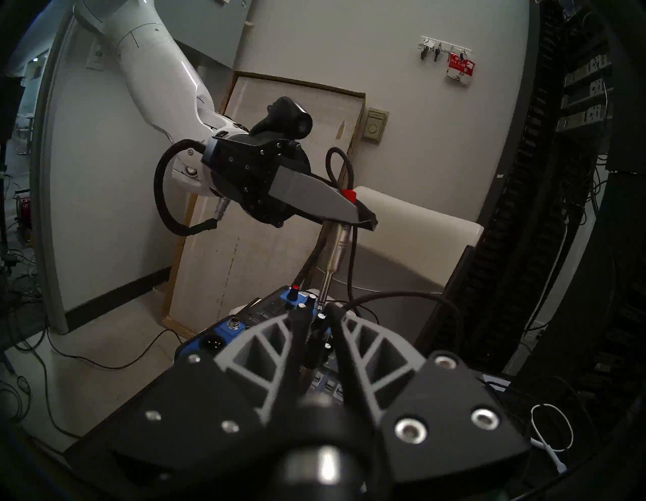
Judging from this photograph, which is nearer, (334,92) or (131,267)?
(334,92)

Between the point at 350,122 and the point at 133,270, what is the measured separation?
1.269 m

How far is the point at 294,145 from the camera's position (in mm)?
215

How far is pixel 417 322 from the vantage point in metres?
1.141

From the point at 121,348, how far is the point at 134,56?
3.726ft

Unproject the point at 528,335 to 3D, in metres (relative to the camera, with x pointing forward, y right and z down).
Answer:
(0.946, 0.937, 0.411)

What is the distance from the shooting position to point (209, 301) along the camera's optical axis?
42.97 inches

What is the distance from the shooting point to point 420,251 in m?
0.760

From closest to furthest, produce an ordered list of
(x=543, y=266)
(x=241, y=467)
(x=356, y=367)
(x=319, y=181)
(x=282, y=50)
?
(x=241, y=467) → (x=356, y=367) → (x=319, y=181) → (x=543, y=266) → (x=282, y=50)

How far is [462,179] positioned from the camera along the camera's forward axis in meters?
0.964

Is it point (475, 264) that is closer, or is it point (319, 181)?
point (319, 181)

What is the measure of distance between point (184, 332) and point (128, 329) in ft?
0.854

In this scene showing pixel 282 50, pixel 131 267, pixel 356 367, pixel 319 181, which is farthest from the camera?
pixel 131 267

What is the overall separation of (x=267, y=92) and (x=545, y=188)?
115.1cm

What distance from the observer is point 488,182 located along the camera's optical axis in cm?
93.4

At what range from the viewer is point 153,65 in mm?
235

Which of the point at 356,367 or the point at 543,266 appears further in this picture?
the point at 543,266

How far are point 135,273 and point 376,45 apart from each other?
1.579 meters

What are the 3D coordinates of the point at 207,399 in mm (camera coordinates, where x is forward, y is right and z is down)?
(57, -29, 40)

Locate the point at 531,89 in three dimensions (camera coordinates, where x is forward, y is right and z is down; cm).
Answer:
(69.7, 76.1, -55.4)

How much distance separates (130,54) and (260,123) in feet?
0.639

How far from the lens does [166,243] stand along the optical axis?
1324 millimetres

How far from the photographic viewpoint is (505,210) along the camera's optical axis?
2.774 ft
